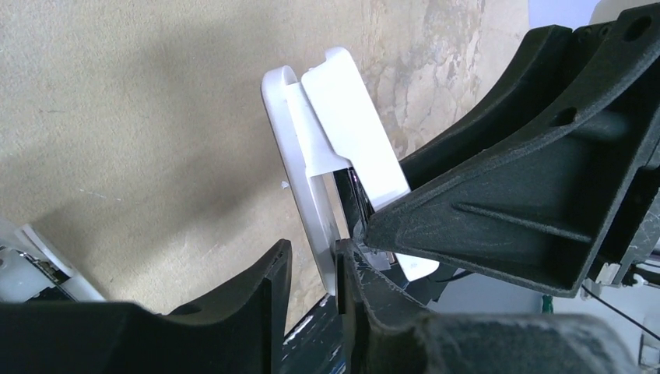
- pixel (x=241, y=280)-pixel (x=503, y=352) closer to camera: pixel (x=503, y=352)
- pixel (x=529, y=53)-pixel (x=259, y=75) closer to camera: pixel (x=529, y=53)
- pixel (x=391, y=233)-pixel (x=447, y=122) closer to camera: pixel (x=391, y=233)
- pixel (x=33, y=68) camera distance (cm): 13.0
